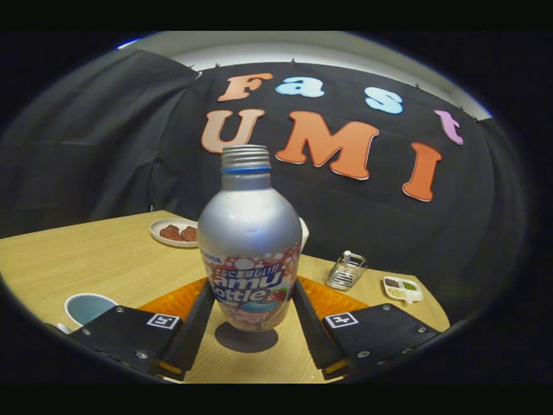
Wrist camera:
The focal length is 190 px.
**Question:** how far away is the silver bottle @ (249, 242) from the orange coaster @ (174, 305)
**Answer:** They're about 68 millimetres apart.

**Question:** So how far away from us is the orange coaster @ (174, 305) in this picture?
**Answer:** Looks like 87 millimetres.

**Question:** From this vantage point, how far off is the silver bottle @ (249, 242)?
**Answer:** It's about 91 millimetres away.

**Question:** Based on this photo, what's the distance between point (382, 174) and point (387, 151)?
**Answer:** My estimate is 118 millimetres.

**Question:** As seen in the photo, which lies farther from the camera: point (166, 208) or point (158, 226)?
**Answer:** Point (166, 208) is farther.

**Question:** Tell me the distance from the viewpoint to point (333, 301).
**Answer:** 103 millimetres.

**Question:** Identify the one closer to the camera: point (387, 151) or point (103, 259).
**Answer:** Point (103, 259) is in front.

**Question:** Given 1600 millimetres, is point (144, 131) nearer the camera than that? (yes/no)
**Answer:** yes

